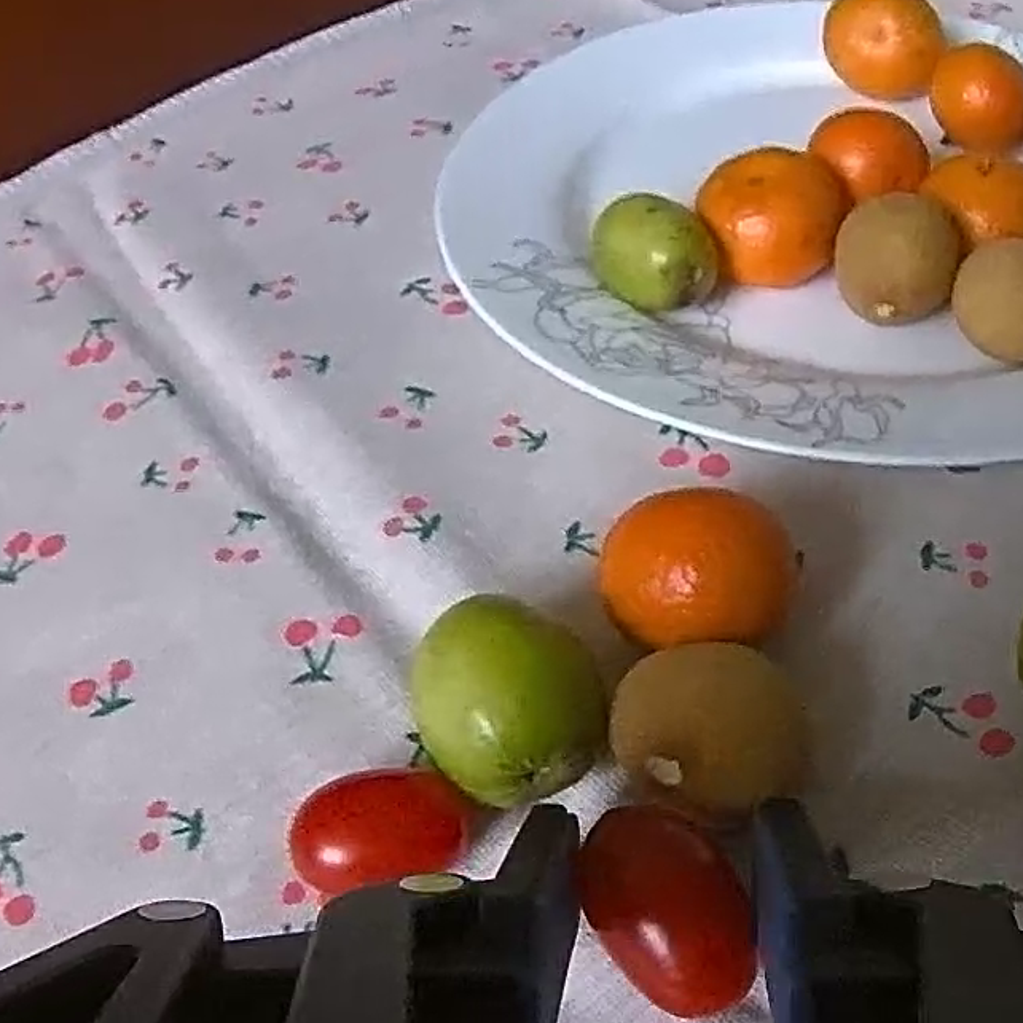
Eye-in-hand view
Operator: Turn the picture upside down. Is the green apple now to the left or right of the kiwi?
Robot: Right
Operator: Discarding the one that sits higher in the picture, which of the red tomato at pixel column 668, row 912 or the kiwi is kept?
Robot: The red tomato
Operator: A caption banner slides in from one edge of the photo. From which edge, bottom or top, must it come to cover the red tomato at pixel column 668, row 912 before the kiwi?
Robot: Bottom
Operator: If you listed the objects in the order a Hebrew reader scans a line, which comes first, the green apple or the kiwi?
Robot: The kiwi
